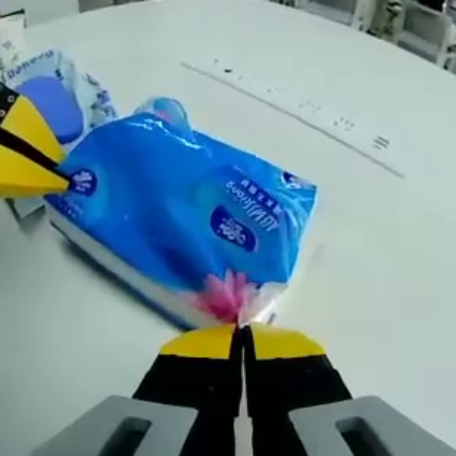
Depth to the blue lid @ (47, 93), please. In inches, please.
approx. 9.9 inches
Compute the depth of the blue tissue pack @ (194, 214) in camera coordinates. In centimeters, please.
approx. 12.6 centimeters
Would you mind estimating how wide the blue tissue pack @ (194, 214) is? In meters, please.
approx. 0.079 meters
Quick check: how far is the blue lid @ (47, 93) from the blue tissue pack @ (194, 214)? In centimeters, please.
approx. 22.9 centimeters
